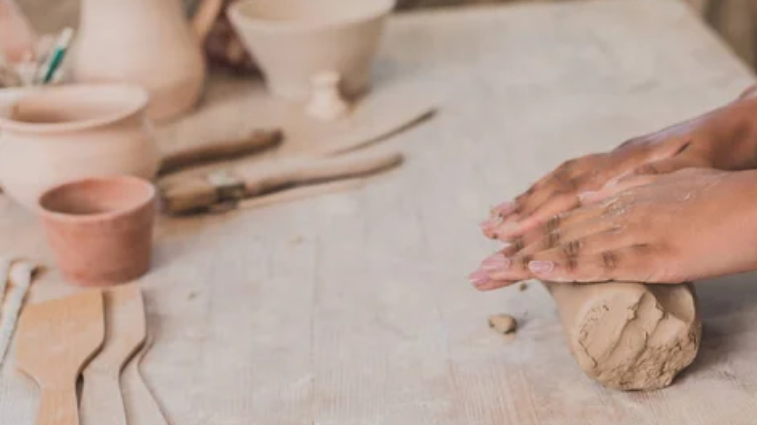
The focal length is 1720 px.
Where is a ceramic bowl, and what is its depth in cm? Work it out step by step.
Location: (313, 33)
Edge pixels: (242, 39), (382, 28)
Apparent size = sqrt((382 - 242)**2 + (39 - 28)**2) = 140 px
Physical size ~ 11.1 cm
Depth = focal length * physical size / apparent size = 1720 * 11.1 / 140 = 136.4 cm
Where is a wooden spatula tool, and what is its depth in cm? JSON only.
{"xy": [58, 417], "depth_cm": 98.0}
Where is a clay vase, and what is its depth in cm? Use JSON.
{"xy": [142, 21], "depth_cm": 130.6}
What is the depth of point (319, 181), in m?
1.23
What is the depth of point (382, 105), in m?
1.36
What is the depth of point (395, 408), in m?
0.99
